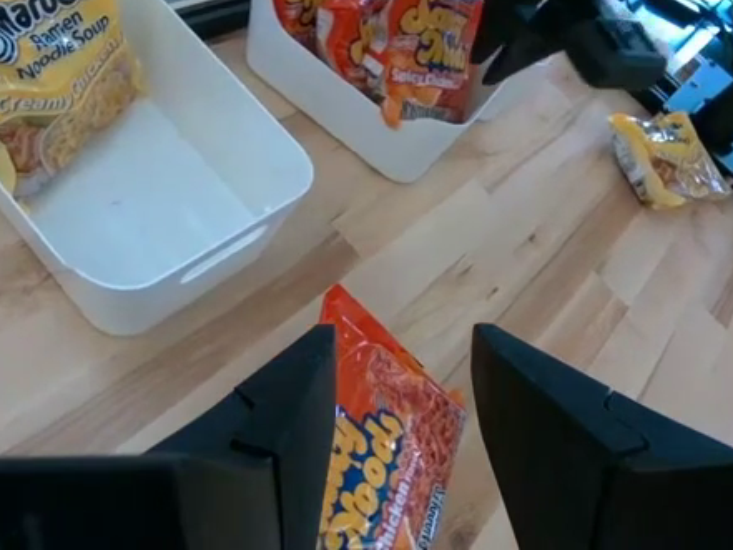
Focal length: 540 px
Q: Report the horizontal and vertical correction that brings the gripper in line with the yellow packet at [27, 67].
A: 174 mm left, 53 mm up
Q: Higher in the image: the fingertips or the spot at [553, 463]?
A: the fingertips
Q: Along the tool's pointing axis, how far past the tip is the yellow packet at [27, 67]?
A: 186 mm
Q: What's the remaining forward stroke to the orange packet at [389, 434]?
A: 136 mm
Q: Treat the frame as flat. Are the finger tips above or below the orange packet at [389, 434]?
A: above
